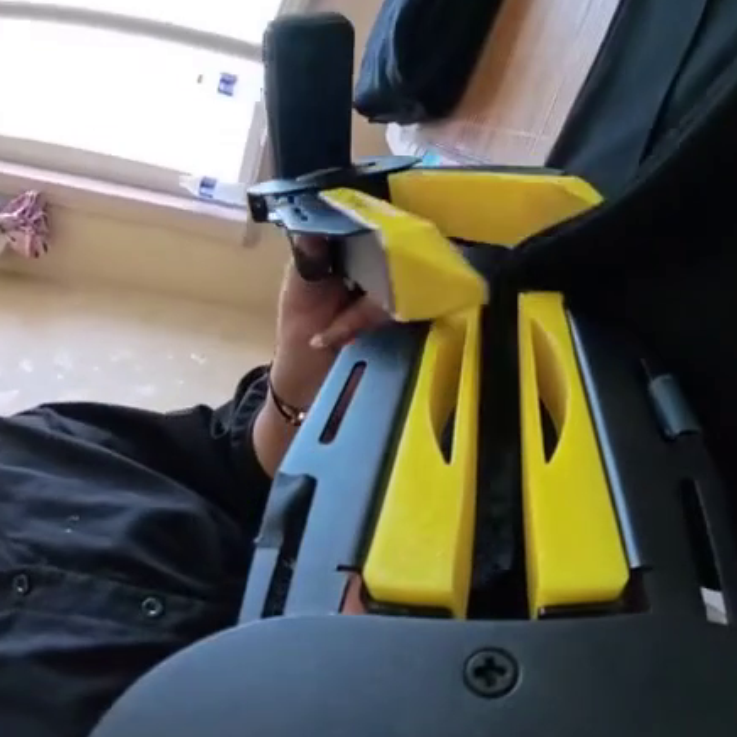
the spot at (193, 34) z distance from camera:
138.0 cm
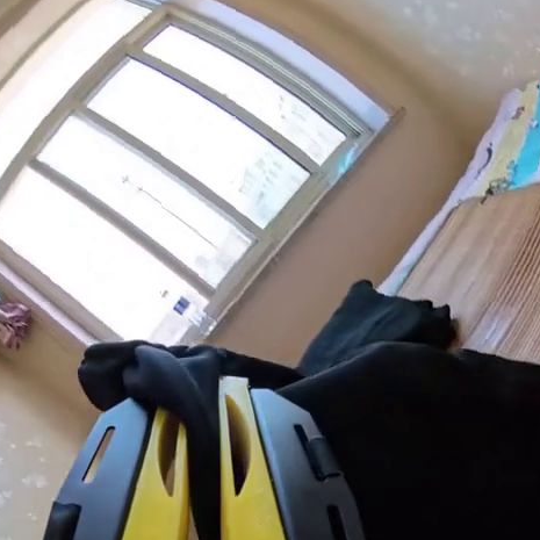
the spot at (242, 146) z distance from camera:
175.3 cm
